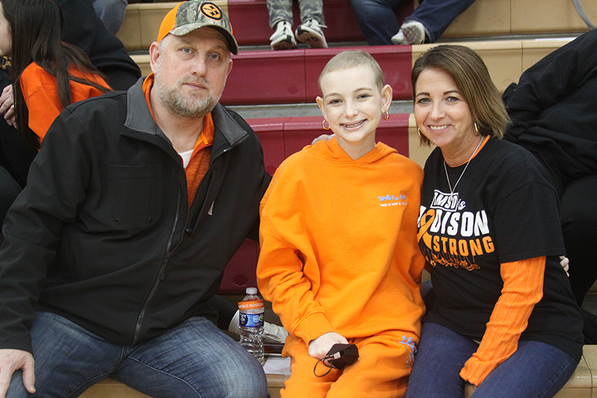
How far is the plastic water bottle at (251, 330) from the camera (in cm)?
158.4
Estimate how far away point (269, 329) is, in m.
1.664
